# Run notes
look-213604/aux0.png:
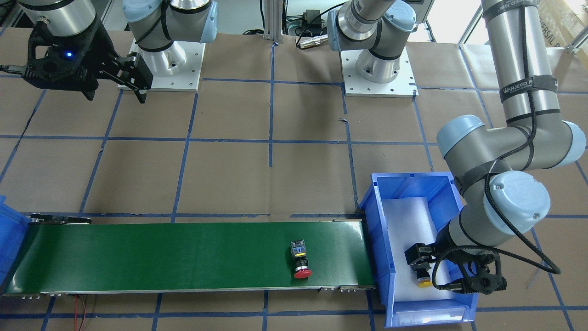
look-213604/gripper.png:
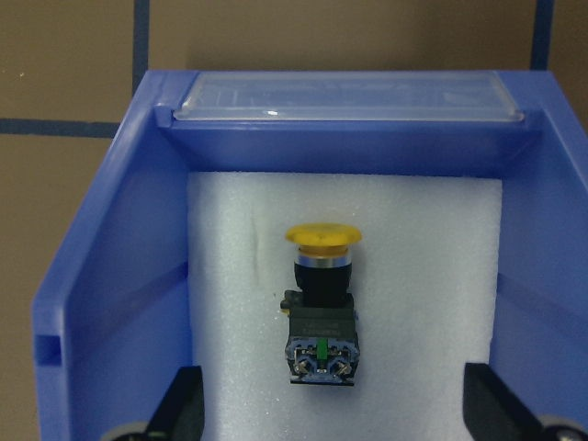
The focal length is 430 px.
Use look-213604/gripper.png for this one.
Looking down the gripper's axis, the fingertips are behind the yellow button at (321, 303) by 55 millimetres.
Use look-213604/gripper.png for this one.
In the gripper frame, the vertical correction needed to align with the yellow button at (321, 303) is 10 millimetres up.
